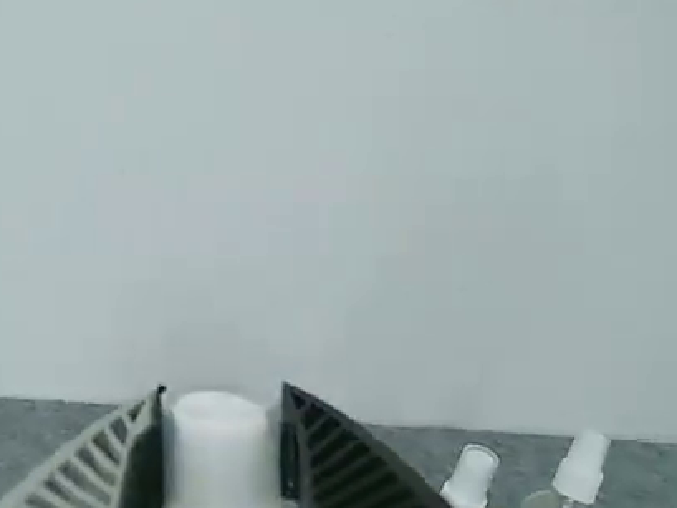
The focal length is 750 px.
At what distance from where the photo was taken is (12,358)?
19.55 inches

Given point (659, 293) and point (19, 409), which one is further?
point (659, 293)

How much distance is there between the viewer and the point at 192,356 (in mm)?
538

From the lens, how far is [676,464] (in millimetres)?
620

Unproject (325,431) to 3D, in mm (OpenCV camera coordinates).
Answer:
(-2, 26, 111)

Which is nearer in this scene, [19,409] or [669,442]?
[19,409]

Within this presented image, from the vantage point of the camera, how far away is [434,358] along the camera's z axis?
594 millimetres

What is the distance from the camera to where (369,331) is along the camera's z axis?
56.8cm

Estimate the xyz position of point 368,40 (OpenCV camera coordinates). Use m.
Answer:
(0.017, -0.128, 0.460)

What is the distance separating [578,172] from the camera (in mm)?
540

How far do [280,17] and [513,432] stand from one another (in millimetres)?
370

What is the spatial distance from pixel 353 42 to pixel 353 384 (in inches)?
10.34

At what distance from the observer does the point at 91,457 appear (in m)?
0.104

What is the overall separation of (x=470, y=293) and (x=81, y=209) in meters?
0.290

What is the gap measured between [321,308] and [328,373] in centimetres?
5.9

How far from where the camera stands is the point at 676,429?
69.4 cm

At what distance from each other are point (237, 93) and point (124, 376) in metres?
0.221

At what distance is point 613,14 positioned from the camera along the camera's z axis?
48.6cm

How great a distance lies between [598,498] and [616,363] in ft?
0.412

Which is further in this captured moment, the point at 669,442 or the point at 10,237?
the point at 669,442

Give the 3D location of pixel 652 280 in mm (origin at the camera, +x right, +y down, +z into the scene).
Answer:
(240, 21, 603)
